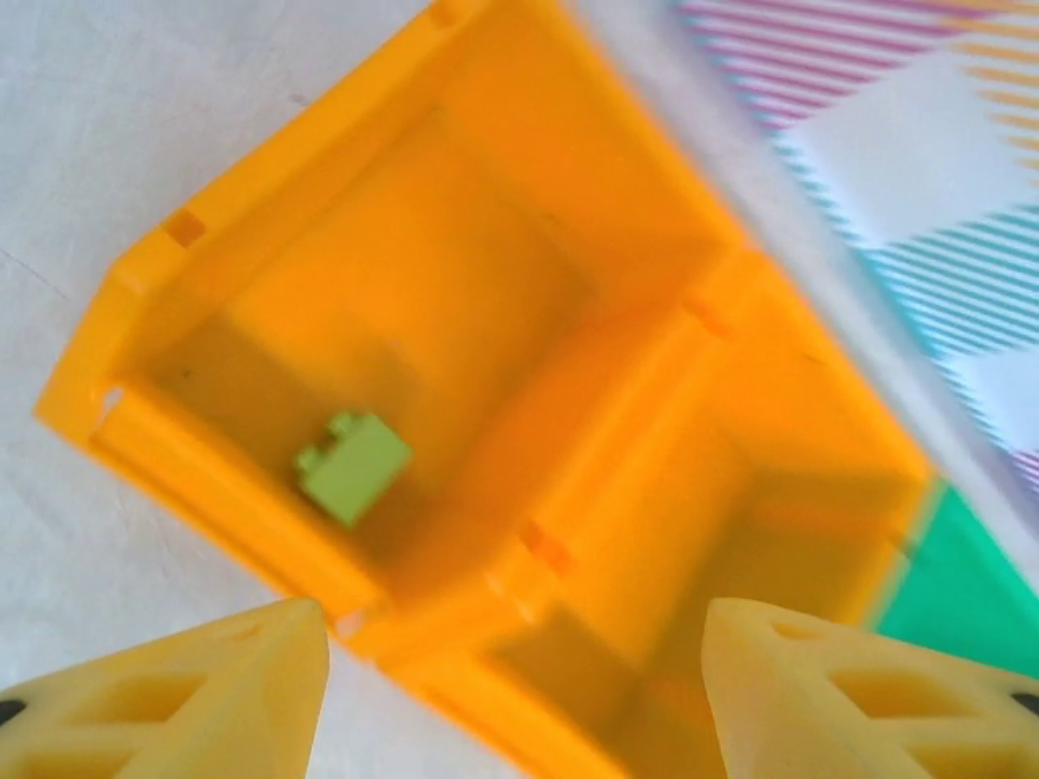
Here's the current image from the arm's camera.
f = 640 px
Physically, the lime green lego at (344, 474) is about 31 mm in length.
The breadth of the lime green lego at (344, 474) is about 22 mm.
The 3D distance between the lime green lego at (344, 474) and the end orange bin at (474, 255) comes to 103 mm.
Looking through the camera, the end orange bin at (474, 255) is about 250 mm away.
